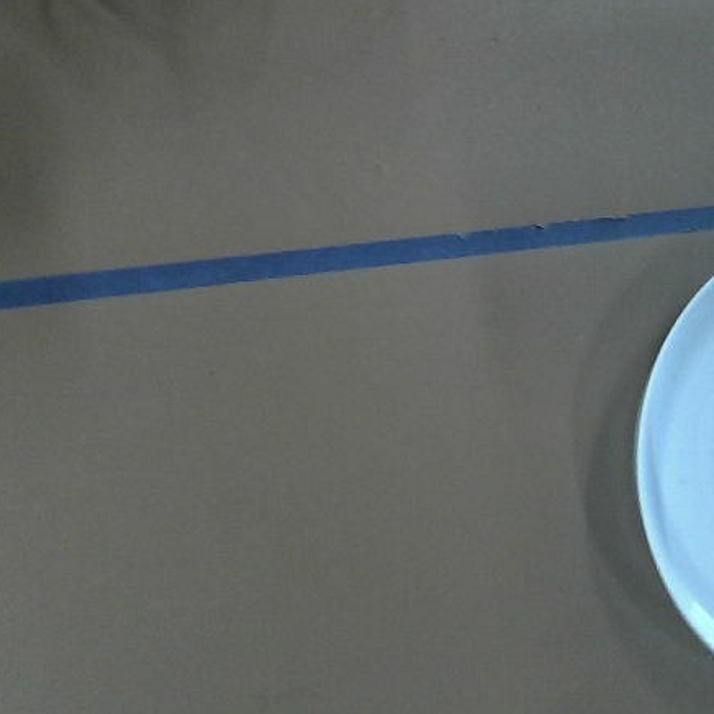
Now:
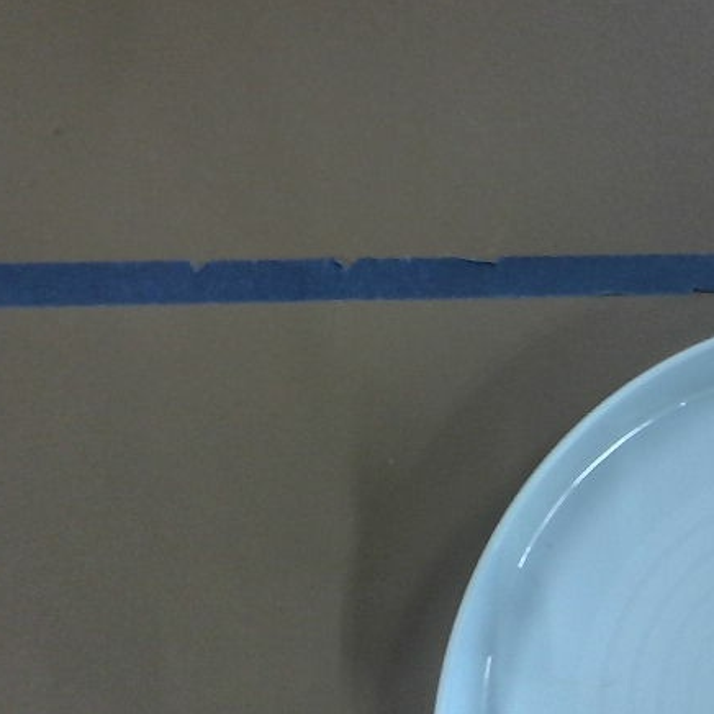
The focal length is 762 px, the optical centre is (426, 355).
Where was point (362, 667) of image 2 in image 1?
[580, 456]
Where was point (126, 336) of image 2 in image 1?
[430, 279]
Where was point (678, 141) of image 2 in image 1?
out of view
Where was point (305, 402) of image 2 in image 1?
[531, 308]
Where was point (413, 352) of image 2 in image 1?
[586, 274]
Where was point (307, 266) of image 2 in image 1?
[522, 230]
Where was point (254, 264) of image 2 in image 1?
[493, 231]
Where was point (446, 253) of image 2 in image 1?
[597, 215]
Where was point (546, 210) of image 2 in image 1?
[648, 186]
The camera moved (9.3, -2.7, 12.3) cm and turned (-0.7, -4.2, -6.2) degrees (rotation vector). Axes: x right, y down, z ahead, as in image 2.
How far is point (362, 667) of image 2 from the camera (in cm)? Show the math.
Same point in image 1: (580, 456)
Lens distortion: small
Without the rotation = (580, 456) rotated by (0.7, 4.2, 6.2) degrees = (627, 468)
Parallax in x = 627 - 362 = 265 px
Pixels from centre = 627 - 426 = 201 px
Depth = (focal length * move right - pixels from centre * move ahead) / parallax = (762 * 9.3 - 201 * 12.3) / 265 = (7086.6 - 2472.3) / 265 = 4614.3 / 265 = 17.4 cm
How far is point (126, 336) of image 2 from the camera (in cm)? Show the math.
Same point in image 1: (430, 279)
Lens distortion: small
Without the rotation = (430, 279) rotated by (0.7, 4.2, 6.2) degrees = (495, 273)
Parallax in x = 495 - 126 = 369 px
Pixels from centre = 495 - 426 = 69 px
Depth = (focal length * move right - pixels from centre * move ahead) / parallax = (762 * 9.3 - 69 * 12.3) / 369 = (7086.6 - 848.7) / 369 = 6237.9 / 369 = 16.9 cm
